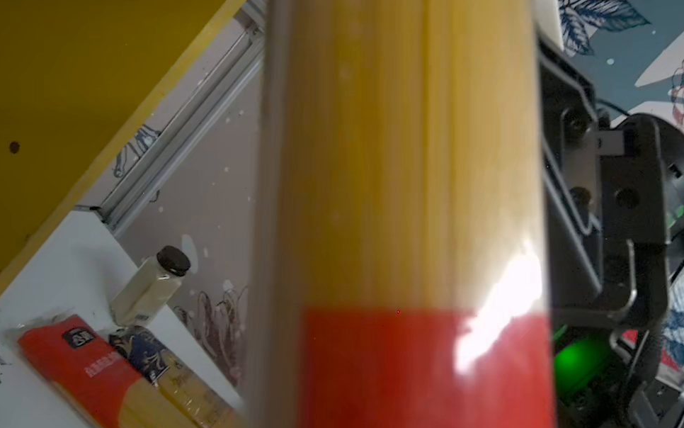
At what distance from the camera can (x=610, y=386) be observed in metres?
0.213

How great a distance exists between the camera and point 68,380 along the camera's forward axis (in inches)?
20.54

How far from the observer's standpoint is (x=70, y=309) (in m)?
0.618

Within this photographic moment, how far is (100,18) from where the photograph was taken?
0.252m

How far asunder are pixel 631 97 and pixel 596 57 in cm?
7.6

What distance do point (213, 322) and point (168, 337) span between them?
0.127 m

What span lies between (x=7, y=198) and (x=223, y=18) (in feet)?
0.454

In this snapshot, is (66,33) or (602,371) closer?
(602,371)

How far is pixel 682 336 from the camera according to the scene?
0.614 m

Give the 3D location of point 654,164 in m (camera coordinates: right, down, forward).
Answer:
(0.102, -0.015, 0.143)

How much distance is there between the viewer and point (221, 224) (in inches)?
33.52

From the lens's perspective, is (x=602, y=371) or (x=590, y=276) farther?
(x=602, y=371)

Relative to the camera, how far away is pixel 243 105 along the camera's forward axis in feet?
2.789

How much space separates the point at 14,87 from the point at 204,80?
595 mm

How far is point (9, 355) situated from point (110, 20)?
1.347 ft

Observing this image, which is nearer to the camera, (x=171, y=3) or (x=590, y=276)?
(x=590, y=276)

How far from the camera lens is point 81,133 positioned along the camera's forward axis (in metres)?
0.255

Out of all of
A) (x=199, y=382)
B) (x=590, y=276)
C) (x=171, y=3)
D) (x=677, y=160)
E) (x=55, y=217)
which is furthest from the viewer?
(x=199, y=382)

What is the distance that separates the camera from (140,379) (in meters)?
0.569

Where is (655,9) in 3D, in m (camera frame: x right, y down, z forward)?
(0.458, -0.279, 0.634)

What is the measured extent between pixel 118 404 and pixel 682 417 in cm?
50.7

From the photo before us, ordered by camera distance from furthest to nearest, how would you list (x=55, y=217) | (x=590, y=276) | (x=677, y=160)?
(x=55, y=217) > (x=677, y=160) > (x=590, y=276)

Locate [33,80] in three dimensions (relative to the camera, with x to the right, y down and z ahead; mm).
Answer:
(-152, -63, 261)
